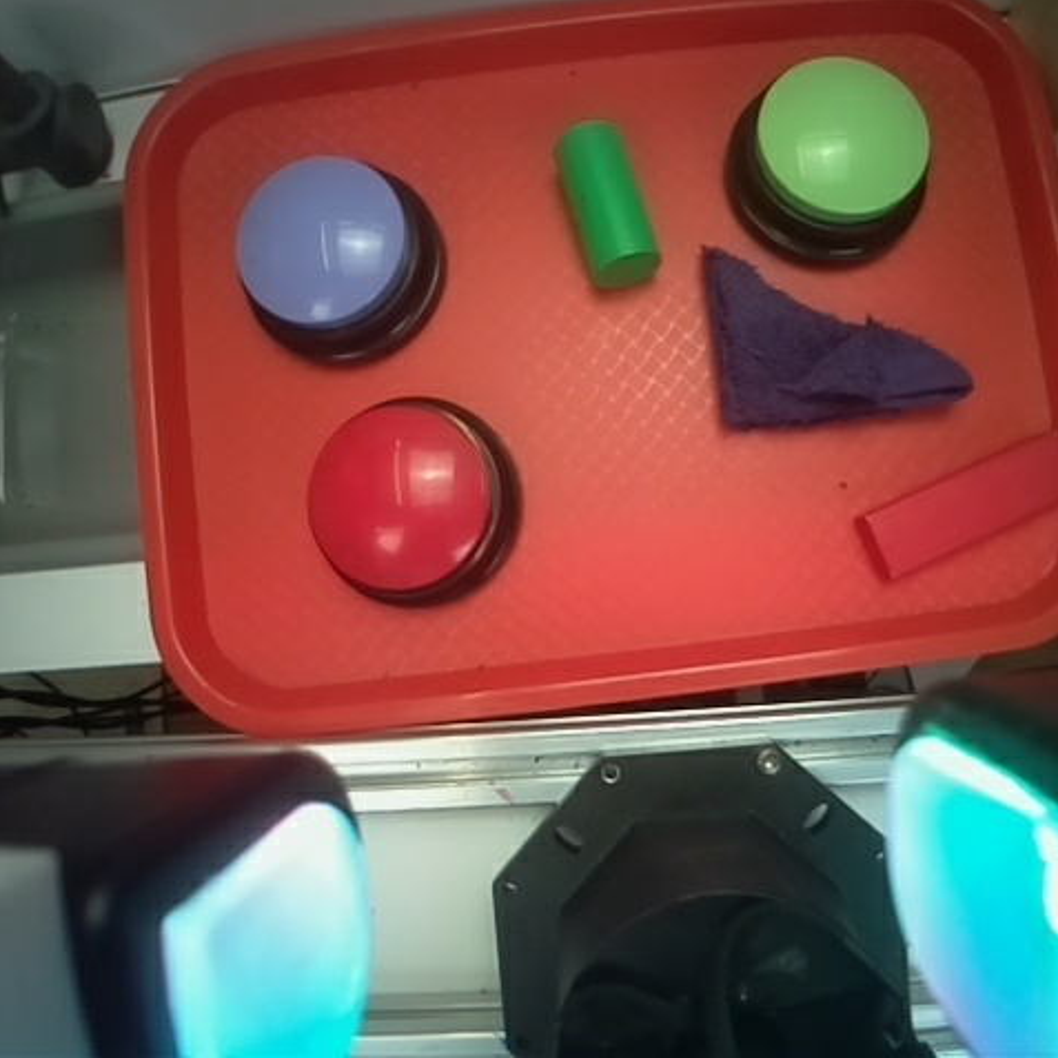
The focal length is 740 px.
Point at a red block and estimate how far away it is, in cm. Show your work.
Pixel: (965, 504)
Endpoints: (954, 473), (984, 537)
Span in pixels = √((984 − 954)² + (537 − 473)²) = 71 px
Physical span ≈ 3.0 cm
Depth = focal length × physical span / span in pixels = 740 × 3.0 / 71 = 31.3 cm
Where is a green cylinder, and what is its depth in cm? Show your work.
Pixel: (608, 202)
Endpoints: (581, 125), (632, 284)
Span in pixels = √((632 − 581)² + (284 − 125)²) = 167 px
Physical span ≈ 7.1 cm
Depth = focal length × physical span / span in pixels = 740 × 7.1 / 167 = 31.5 cm
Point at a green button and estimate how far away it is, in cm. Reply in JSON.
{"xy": [839, 147], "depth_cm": 29.7}
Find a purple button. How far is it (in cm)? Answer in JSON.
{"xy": [336, 249], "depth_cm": 29.3}
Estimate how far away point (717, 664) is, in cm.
30.3
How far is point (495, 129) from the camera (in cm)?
32.7
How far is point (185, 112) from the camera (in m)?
0.322
